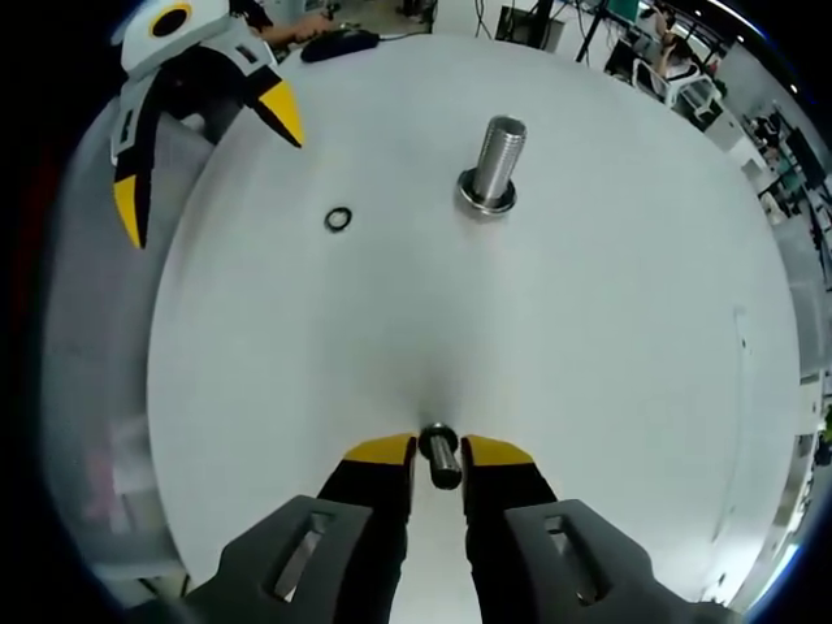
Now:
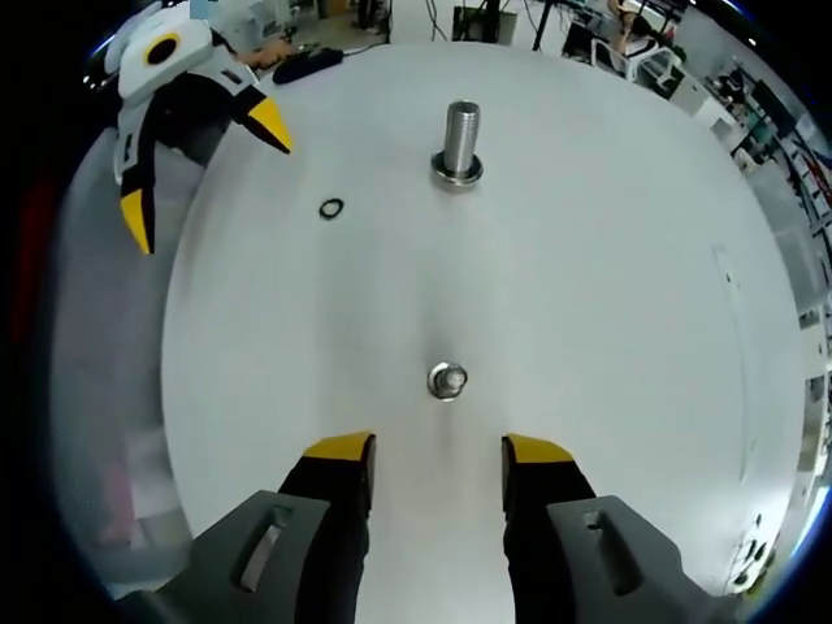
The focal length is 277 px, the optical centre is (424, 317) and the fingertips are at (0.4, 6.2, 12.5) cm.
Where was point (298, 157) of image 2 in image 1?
[311, 152]
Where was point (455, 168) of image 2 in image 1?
[485, 193]
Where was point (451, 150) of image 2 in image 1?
[484, 171]
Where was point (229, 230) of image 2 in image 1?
[227, 225]
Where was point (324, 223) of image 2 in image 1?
[330, 235]
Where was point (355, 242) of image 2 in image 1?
[362, 258]
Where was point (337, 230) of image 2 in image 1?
[343, 244]
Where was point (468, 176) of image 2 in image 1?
[499, 205]
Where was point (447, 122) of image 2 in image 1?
[485, 138]
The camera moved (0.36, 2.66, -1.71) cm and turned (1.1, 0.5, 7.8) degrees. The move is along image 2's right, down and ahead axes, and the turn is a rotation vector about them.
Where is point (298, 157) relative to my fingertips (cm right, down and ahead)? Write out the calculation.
Same point in image 1: (311, 152)
Lens distortion: too large to triangulate
Depth ≈ 20.2 cm
Right of the camera ≈ -11.4 cm
Down from the camera ≈ -14.5 cm
Offset = (right, down, depth) - fingertips = (-11.4, -14.5, 20.2) - (0.4, 6.2, 12.5) = (-11.8, -20.7, 7.7) cm
Between the fingers? no
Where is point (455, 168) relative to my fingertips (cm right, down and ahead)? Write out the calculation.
Same point in image 1: (485, 193)
Lens distortion: too large to triangulate
Depth ≈ 16.7 cm
Right of the camera ≈ 2.1 cm
Down from the camera ≈ -10.1 cm
Offset = (right, down, depth) - fingertips = (2.1, -10.1, 16.7) - (0.4, 6.2, 12.5) = (1.7, -16.3, 4.2) cm
Between the fingers? no
